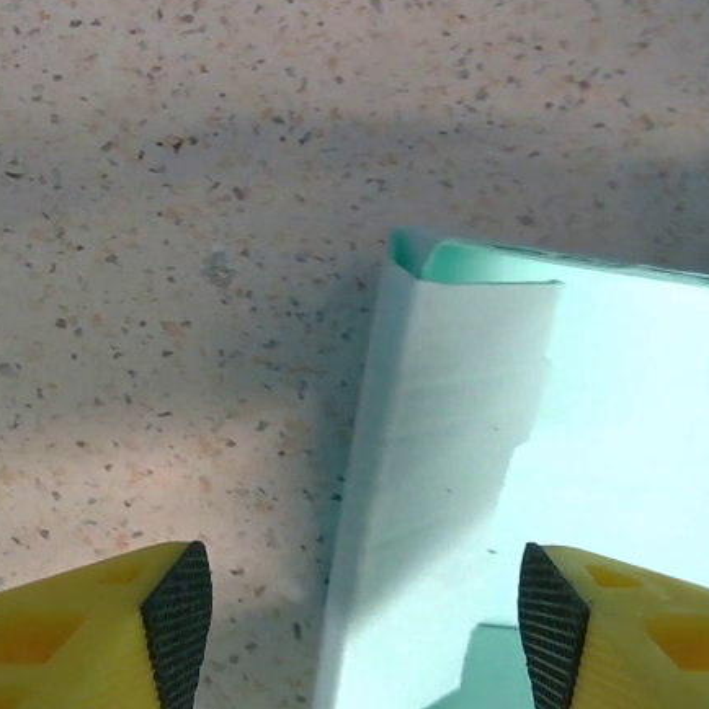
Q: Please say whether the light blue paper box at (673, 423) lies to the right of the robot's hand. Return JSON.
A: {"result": true}
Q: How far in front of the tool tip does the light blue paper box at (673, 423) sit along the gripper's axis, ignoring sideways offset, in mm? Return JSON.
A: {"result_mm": 70}
